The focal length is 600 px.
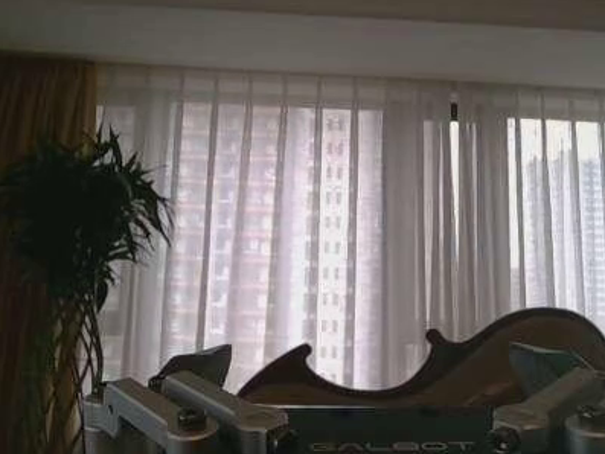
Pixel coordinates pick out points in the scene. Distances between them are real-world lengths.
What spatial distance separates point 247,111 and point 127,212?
1016mm

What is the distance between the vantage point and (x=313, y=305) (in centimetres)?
311.5

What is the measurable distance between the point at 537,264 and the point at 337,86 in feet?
4.77

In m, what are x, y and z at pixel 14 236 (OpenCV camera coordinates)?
(-1.090, 0.035, 2.348)

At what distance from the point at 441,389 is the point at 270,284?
41.84 inches

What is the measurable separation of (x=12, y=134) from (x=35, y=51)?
434mm

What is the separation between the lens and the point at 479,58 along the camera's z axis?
2832 millimetres

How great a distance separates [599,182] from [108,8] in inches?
103.36

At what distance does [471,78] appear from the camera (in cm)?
312.9

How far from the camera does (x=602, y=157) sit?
323.9 centimetres

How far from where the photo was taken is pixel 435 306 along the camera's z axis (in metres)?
3.12

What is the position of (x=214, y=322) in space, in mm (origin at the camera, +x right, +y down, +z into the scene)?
(-444, 482, 3104)

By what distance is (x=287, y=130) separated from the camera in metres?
3.25

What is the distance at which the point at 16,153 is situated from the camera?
9.999 ft

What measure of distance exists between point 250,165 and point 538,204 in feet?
5.18

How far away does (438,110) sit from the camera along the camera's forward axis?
10.736 feet

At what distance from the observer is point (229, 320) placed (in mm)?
3105

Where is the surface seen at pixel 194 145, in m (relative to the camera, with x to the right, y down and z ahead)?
(-0.571, -0.438, 3.239)
